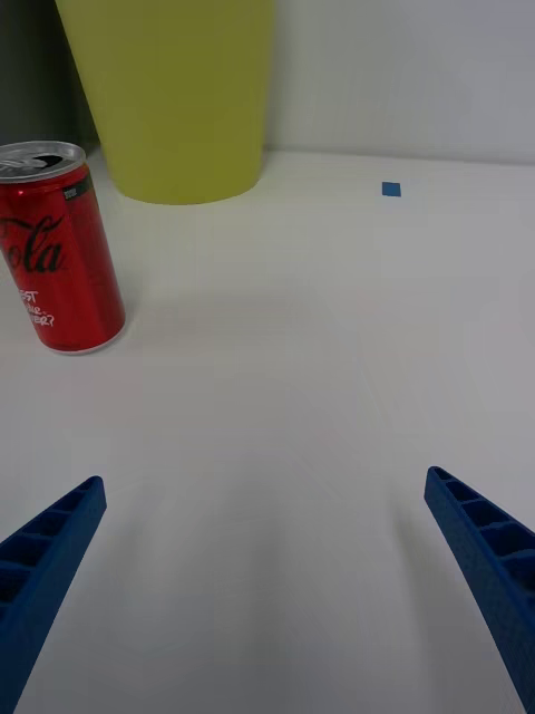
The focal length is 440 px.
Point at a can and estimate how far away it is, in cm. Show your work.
Location: (55, 251)
Edge pixels: (28, 142), (80, 352)
Size in pixels = sqrt((80 - 28)^2 + (352 - 142)^2) = 216 px
Real size ≈ 11.1 cm
Distance from the camera = focal length * real size / size in pixels = 440 * 11.1 / 216 = 22.6 cm
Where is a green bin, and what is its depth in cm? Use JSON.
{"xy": [173, 95], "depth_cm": 35.0}
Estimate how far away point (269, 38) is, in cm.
37.2
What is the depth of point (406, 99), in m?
0.486
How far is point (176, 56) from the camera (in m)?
0.330
